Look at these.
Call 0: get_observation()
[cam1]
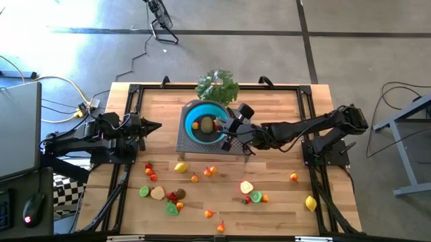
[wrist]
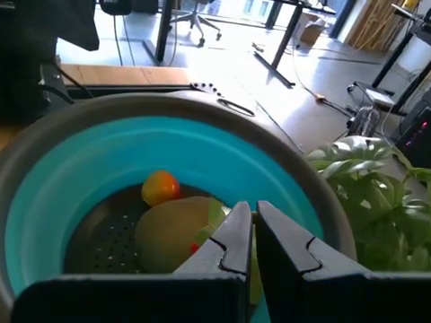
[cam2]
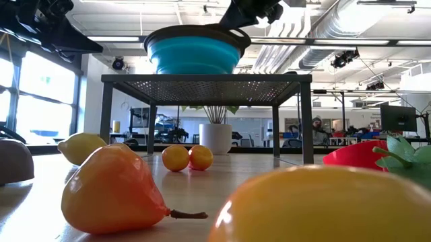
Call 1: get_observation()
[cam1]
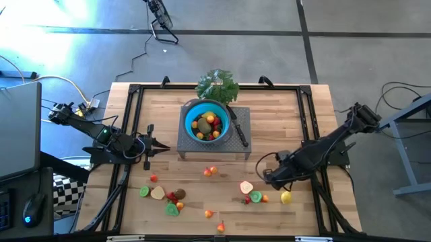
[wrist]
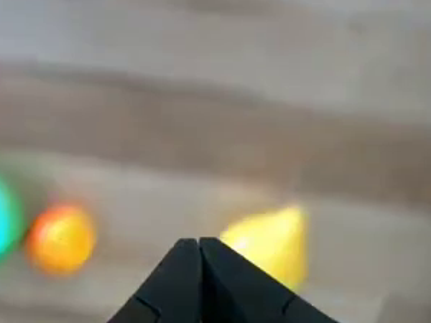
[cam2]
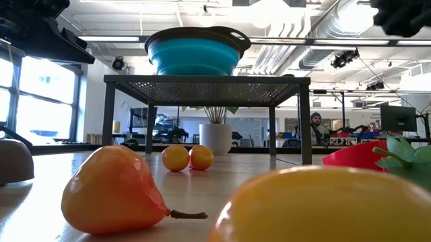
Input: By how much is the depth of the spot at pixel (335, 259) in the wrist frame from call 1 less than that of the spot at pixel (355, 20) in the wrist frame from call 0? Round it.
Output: 4.4 metres
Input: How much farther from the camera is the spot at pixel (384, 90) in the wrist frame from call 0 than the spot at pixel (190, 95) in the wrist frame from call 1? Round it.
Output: 3.2 metres
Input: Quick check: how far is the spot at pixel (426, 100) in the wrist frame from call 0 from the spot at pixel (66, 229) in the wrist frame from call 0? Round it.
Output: 3.1 metres
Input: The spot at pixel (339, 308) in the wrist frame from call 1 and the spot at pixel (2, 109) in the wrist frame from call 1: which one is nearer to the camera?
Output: the spot at pixel (2, 109) in the wrist frame from call 1
